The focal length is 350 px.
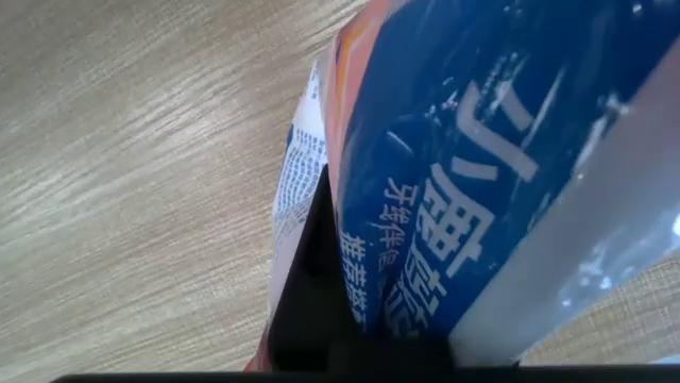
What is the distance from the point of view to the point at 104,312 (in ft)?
0.63

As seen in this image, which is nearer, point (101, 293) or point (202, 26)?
point (202, 26)

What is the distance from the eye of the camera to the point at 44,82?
0.17 meters

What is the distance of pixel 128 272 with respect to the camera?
0.605 ft

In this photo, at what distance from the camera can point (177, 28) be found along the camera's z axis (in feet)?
0.51

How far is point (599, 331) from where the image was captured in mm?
171

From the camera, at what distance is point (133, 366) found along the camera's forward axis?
0.20 meters

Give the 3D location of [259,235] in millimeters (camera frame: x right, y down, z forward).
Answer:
(-39, 22, 169)

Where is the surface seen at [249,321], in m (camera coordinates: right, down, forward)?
(-0.047, 0.069, 0.180)

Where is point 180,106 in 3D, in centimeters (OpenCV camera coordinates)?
(-7.4, -3.9, 16.2)

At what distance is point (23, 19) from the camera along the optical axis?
0.17m

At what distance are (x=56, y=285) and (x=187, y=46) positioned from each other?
0.15m

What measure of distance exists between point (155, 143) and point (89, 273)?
0.09 m

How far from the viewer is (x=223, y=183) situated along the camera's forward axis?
0.546ft

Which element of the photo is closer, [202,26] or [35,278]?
[202,26]

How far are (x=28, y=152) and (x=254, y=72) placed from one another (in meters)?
0.13

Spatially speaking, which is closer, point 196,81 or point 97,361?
point 196,81

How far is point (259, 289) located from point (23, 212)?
137 millimetres

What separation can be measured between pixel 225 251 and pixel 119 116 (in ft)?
0.27

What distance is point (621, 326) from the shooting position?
170mm

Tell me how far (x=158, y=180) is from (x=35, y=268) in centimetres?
9.7
